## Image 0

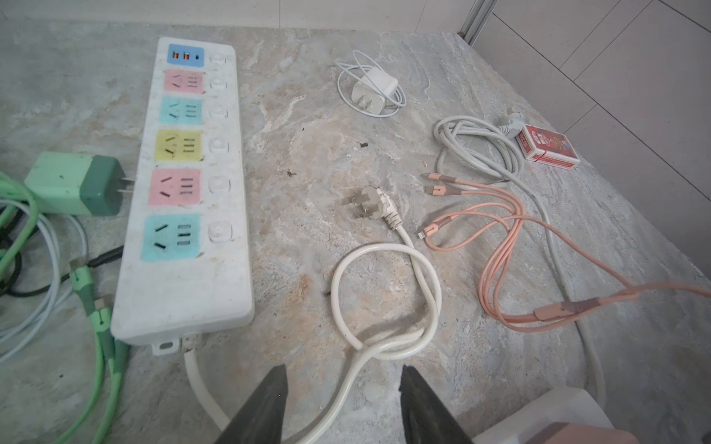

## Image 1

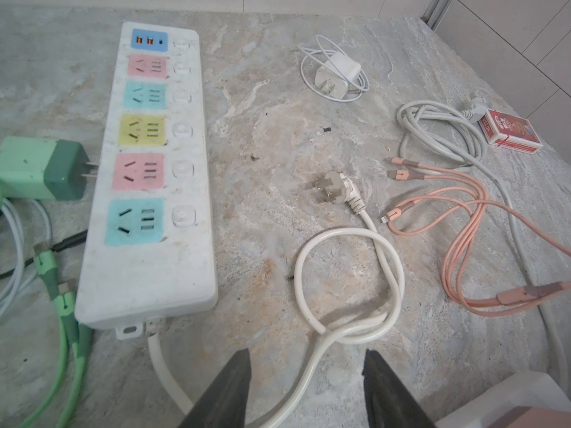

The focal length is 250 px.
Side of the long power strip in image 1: left.
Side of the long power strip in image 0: left.
